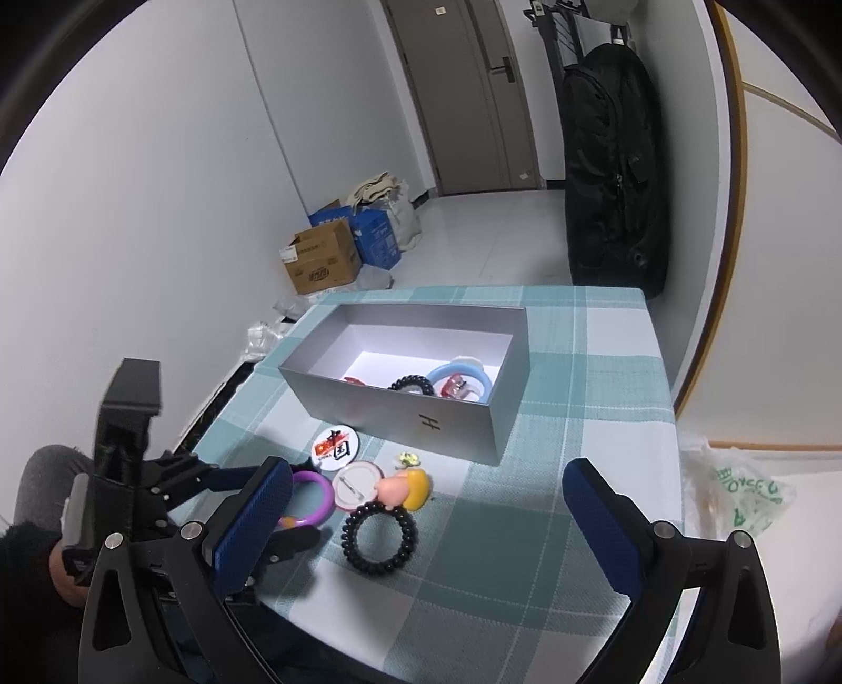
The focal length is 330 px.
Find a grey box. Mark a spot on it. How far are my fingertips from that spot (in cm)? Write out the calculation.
Where the fingertips would meet: pixel (431, 454), depth ≈ 12.9 cm
Grey box: pixel (384, 343), depth ≈ 32.1 cm
Ahead = object depth - fingertip depth = 32.1 - 12.9 = 19.2 cm
Right of the fingertips ≈ -4.5 cm
Down from the fingertips ≈ -5.8 cm
Straight-line distance = √(ahead² + right² + down²) = √(19.2² + (-4.5)² + (-5.8)²) = 20.6 cm
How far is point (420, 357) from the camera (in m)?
0.31
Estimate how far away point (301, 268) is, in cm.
117.0
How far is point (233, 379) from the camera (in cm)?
105.4
